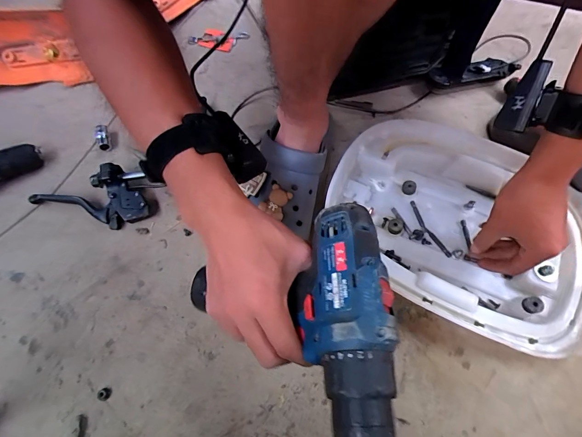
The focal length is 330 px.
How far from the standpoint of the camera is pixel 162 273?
43.3cm

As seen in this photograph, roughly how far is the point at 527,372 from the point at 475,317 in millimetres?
88

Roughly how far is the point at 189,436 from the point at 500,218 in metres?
0.41

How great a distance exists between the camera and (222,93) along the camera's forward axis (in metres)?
0.57

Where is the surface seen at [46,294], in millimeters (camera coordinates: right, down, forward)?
(-306, 95, 411)

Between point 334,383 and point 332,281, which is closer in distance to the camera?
point 334,383

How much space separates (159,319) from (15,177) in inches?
12.21

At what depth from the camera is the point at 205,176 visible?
260 mm

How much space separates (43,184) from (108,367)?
0.28 m

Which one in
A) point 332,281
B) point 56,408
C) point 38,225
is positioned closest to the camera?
point 332,281

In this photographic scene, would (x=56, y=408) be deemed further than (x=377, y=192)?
No

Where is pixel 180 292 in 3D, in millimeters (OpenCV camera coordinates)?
(-141, 95, 419)

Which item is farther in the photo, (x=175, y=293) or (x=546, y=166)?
(x=175, y=293)

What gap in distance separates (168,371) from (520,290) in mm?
446

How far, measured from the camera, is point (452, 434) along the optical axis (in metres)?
0.36

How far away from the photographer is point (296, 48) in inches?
8.98

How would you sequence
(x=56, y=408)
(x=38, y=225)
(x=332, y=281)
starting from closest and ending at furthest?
(x=332, y=281)
(x=56, y=408)
(x=38, y=225)

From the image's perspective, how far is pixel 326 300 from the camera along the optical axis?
22.8cm

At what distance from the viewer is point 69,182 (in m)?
0.50

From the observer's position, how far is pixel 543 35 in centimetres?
66.5

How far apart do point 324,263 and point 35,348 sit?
0.38 meters

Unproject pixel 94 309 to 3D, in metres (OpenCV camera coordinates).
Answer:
(-0.246, 0.114, 0.411)

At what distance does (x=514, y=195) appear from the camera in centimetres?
33.6
